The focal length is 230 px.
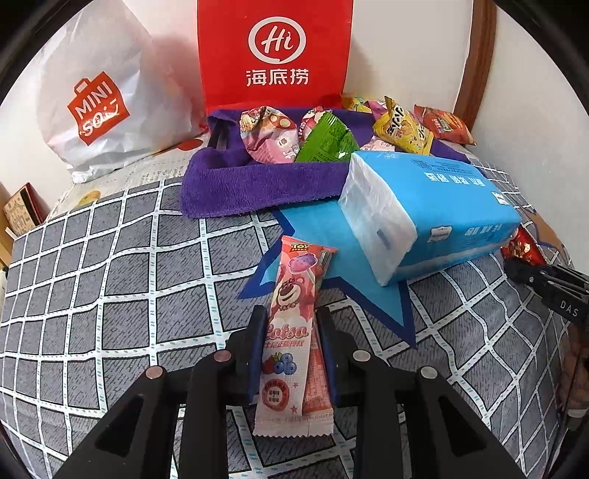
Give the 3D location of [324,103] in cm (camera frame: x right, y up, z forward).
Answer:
(5.7, 24.9, 30.7)

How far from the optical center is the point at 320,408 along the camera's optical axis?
7.5 centimetres

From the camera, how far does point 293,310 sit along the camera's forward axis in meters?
0.11

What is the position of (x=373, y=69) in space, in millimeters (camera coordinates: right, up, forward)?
(186, 416, 353)

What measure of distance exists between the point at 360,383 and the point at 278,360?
0.118 ft

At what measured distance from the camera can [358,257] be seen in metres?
0.16

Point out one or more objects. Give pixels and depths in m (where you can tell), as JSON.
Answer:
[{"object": "grey checked bedspread", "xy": [110, 295], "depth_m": 0.123}, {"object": "red paper carrier bag", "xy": [276, 51]}, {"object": "rumpled purple terry towel", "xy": [258, 184], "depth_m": 0.161}]

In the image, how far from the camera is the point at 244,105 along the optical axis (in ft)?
0.95

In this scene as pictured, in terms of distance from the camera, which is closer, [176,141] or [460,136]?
[176,141]

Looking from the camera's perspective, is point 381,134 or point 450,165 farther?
point 381,134

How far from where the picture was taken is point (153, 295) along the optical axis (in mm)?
129

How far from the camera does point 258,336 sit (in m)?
0.09

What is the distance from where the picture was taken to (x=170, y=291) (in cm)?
13.2

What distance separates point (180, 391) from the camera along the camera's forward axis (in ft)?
0.21

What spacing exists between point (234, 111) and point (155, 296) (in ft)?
0.95

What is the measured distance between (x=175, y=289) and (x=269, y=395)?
0.09 meters

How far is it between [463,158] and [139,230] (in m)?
0.39

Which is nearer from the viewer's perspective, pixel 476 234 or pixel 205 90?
pixel 476 234
